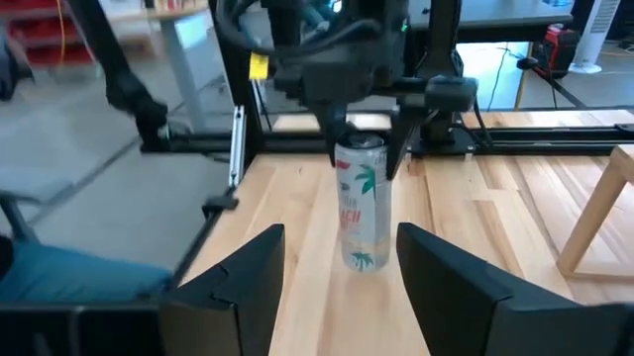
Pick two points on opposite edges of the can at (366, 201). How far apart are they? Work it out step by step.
Actual size ≈ 5.3 cm
Endpoints: (339, 203), (390, 200)
Size in the image = √((390 − 339)² + (203 − 200)²) = 51 px
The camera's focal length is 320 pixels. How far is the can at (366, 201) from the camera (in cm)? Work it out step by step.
Depth = focal length × actual size ÷ size in the image = 320 × 5.3 ÷ 51 = 33.3 cm
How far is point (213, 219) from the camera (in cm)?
52.1
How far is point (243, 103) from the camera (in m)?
0.611
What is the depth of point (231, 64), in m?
0.568
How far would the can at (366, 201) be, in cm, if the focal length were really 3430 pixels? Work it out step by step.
Depth = focal length × actual size ÷ size in the image = 3430 × 5.3 ÷ 51 = 356.5 cm
